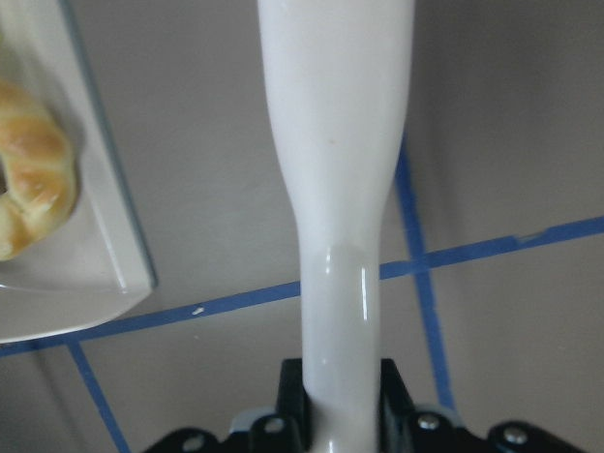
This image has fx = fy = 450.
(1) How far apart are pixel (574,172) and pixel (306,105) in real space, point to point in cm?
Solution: 18.2 cm
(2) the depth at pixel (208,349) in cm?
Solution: 29.9 cm
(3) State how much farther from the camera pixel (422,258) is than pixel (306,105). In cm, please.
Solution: 13.7 cm
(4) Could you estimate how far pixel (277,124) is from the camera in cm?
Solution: 13.2 cm
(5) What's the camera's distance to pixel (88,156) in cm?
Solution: 26.1 cm
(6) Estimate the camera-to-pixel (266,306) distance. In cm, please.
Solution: 28.3 cm
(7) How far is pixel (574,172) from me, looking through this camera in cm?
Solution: 23.6 cm
